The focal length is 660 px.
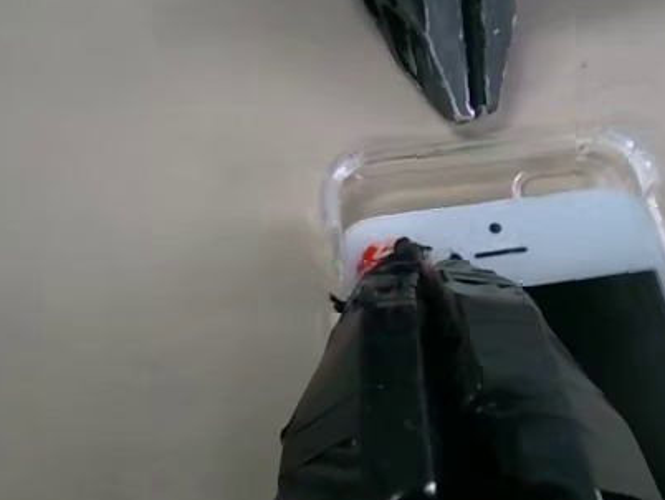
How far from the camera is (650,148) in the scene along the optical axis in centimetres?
11.3

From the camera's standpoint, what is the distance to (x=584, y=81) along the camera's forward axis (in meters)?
0.12

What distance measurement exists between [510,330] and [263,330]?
0.04 m

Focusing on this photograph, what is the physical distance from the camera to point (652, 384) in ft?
0.31

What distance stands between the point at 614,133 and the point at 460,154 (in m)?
0.03

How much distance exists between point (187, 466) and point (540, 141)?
0.08 m

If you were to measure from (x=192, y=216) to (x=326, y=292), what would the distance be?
0.03 metres

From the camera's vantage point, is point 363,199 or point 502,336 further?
point 363,199

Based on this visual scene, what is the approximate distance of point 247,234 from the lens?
0.355 feet

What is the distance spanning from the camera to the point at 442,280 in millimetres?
93

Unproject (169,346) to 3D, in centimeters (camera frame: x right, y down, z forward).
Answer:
(-2.5, 1.5, 10.1)

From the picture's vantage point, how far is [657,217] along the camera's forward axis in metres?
0.11

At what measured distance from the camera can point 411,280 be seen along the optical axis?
9.1cm

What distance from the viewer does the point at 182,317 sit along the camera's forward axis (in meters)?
0.10

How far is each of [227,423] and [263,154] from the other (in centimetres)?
4.5

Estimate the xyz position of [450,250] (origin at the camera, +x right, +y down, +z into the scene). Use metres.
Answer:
(0.018, 0.000, 0.100)

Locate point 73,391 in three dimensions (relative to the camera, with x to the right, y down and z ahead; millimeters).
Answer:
(-39, 21, 100)

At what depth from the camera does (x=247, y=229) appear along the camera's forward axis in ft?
0.36

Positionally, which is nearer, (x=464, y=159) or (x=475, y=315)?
(x=475, y=315)

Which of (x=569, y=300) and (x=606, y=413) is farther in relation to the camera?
(x=569, y=300)
